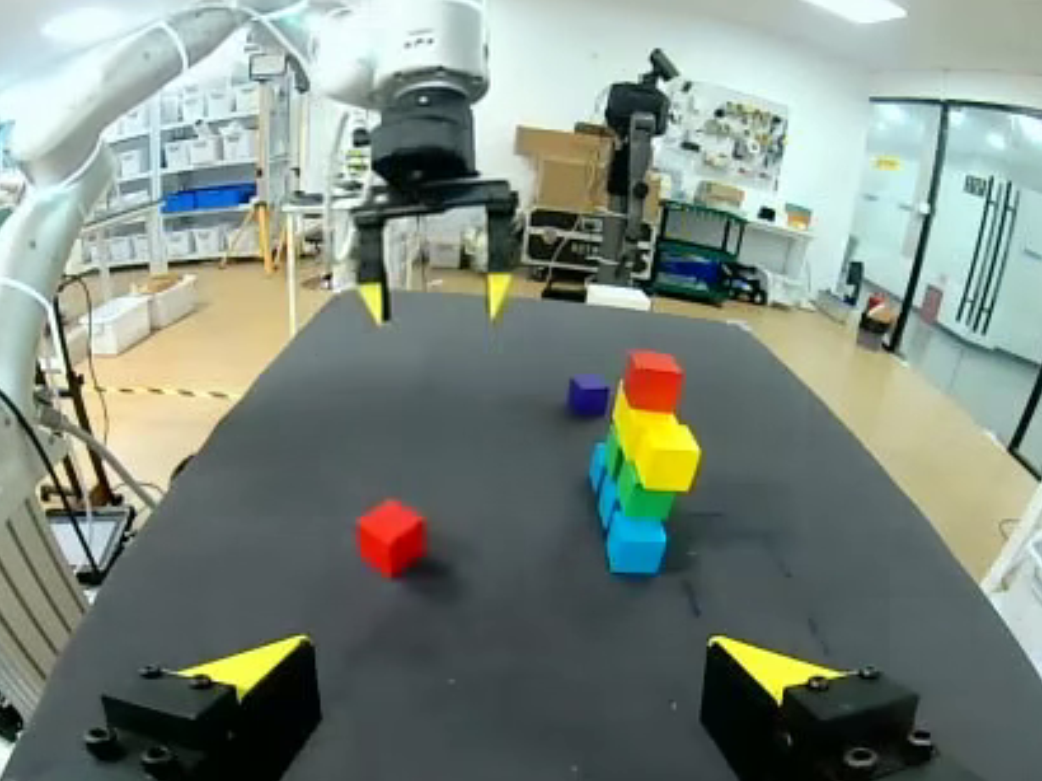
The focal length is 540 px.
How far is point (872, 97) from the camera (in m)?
3.293
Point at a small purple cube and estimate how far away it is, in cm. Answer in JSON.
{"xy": [590, 393], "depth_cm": 50.8}
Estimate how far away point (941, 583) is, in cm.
34.5
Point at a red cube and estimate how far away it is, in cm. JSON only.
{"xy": [392, 538], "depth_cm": 30.6}
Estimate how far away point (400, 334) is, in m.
0.655
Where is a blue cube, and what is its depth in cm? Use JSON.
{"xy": [634, 545], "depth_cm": 32.9}
